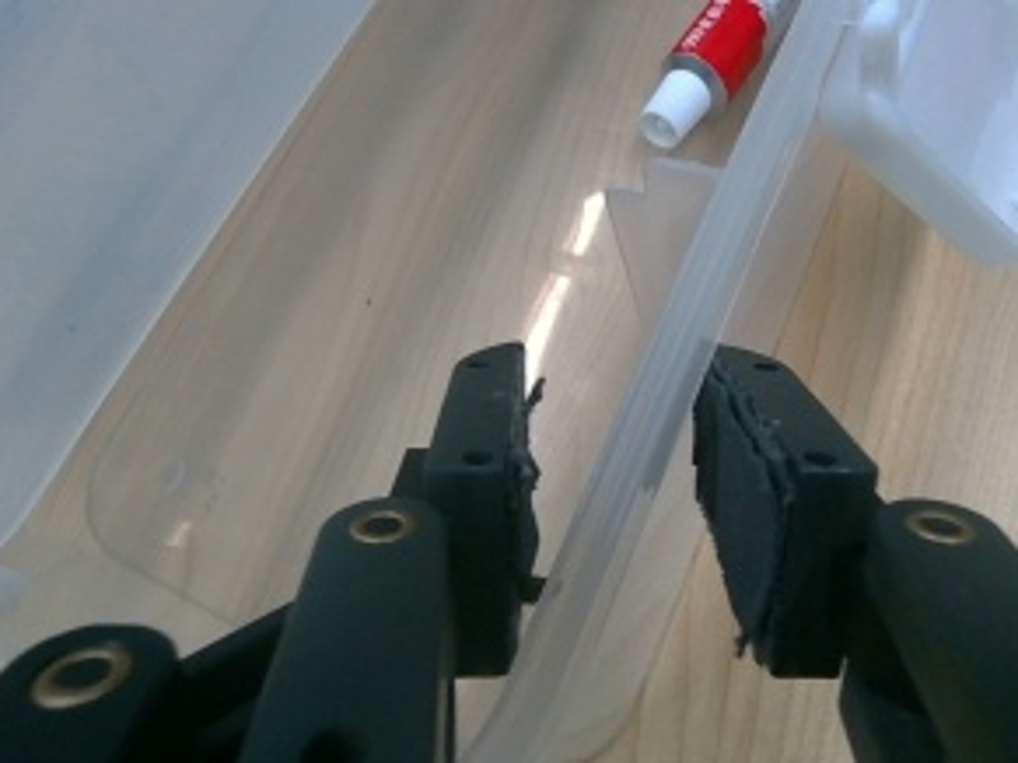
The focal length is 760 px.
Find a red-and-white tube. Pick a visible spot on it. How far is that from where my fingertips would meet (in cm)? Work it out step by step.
Where the fingertips would meet: pixel (627, 434), depth ≈ 11.2 cm
Red-and-white tube: pixel (715, 54), depth ≈ 20.4 cm
Forward = object depth - fingertip depth = 20.4 - 11.2 = 9.2 cm
Right of the fingertips ≈ 3.2 cm
Down from the fingertips ≈ -10.1 cm
Distance = √(forward² + right² + down²) = √(9.2² + 3.2² + (-10.1)²) = 14.0 cm
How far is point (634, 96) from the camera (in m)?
0.234
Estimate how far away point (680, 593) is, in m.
0.177
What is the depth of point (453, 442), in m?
0.084
